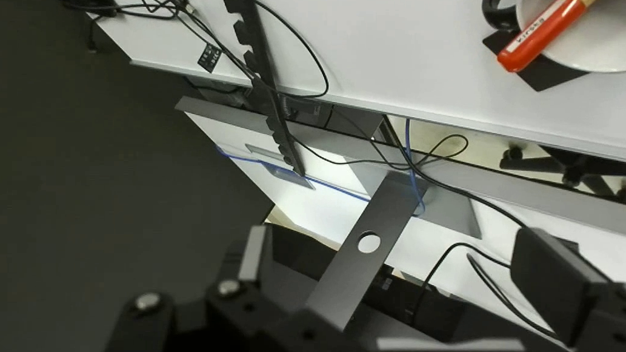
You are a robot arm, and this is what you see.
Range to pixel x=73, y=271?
104.9 cm
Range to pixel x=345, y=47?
53.3 cm
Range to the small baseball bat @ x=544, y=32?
25.0 cm
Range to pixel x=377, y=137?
72.8 cm
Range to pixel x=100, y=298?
111.5 cm
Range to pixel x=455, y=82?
48.0 cm
